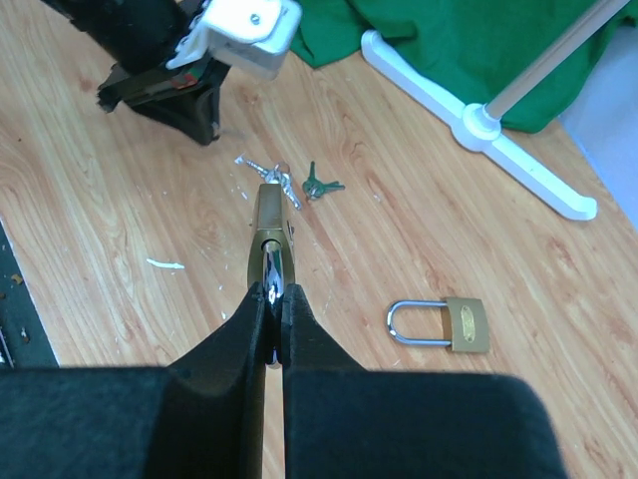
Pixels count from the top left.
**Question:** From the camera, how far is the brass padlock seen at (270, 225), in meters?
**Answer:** 0.15 meters

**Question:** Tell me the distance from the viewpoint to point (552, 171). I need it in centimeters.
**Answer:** 60 centimeters

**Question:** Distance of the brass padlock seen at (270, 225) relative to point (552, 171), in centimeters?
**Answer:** 58 centimeters

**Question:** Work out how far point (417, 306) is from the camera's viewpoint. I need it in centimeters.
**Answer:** 46 centimeters

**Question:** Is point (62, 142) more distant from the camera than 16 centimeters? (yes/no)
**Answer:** Yes

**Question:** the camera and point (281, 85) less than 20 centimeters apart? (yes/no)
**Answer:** No

